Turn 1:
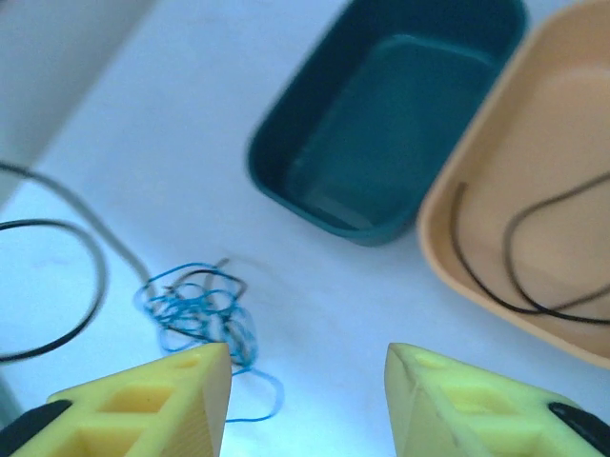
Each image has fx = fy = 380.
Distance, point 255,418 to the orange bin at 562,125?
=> ~13.9 inches
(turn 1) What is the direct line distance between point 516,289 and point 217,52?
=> ~17.8 inches
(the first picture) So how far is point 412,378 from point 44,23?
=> ~28.2 inches
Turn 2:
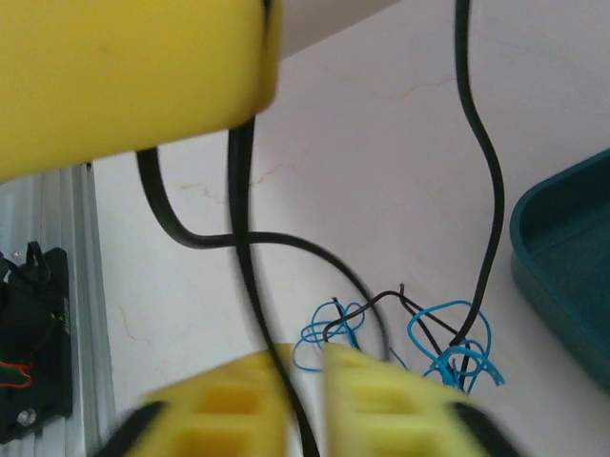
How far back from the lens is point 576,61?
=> ~15.7 inches
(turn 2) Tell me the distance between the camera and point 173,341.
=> ~13.6 inches
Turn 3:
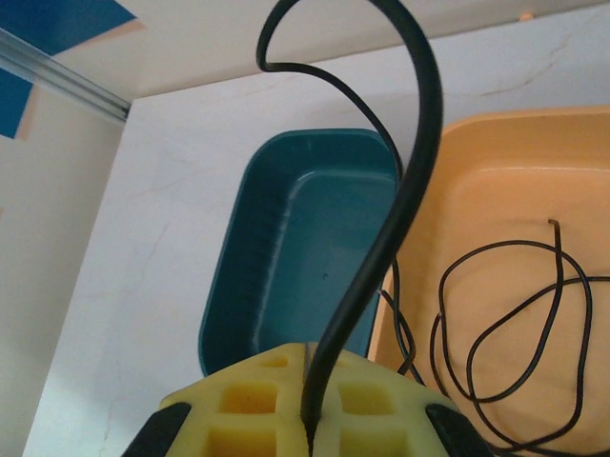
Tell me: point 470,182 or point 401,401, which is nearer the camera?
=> point 401,401
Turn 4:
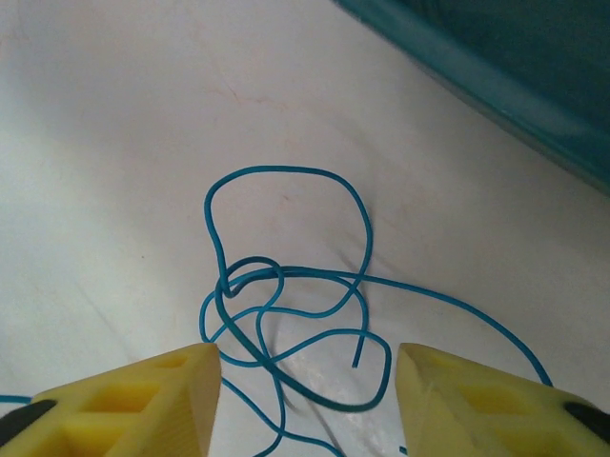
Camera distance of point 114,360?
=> ~7.5 inches
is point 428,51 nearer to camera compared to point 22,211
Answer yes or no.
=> yes
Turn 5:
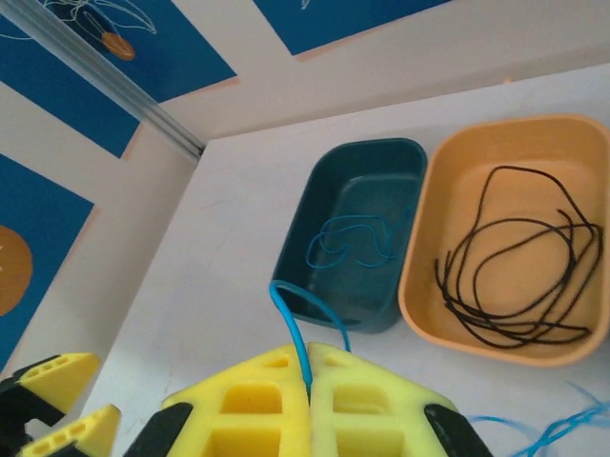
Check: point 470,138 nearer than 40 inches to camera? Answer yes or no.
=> yes
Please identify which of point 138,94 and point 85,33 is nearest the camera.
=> point 85,33
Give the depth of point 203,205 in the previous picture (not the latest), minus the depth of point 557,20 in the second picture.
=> -10.8 inches
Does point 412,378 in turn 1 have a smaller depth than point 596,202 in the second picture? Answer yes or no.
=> yes
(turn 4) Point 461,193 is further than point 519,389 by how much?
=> ~2.0 inches
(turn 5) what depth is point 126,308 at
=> ~31.1 inches
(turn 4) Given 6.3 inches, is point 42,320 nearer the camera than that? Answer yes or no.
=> no
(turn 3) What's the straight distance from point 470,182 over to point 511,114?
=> ~2.8 inches
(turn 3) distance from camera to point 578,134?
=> ~9.2 inches
